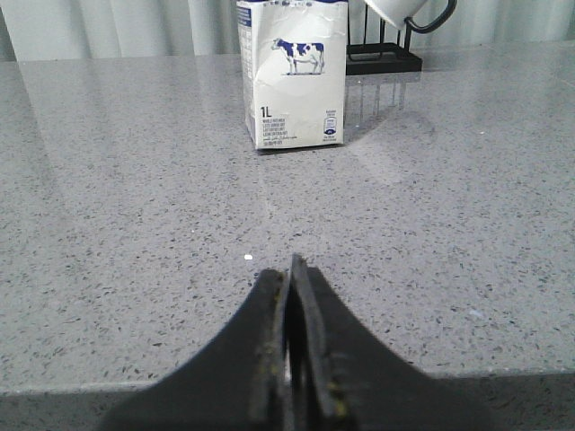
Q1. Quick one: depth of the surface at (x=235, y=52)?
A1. 0.748 metres

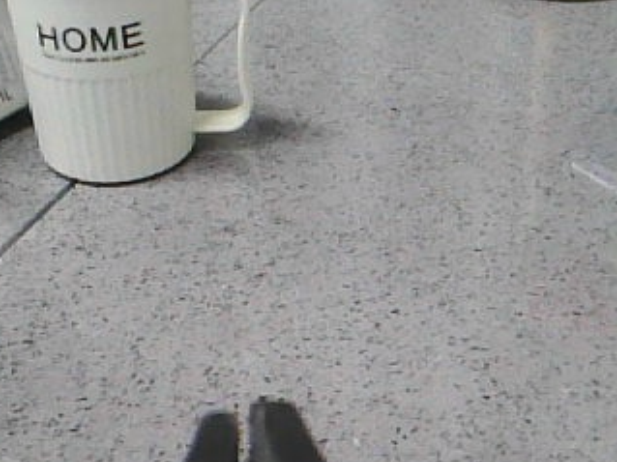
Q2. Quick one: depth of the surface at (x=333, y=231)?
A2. 0.405 metres

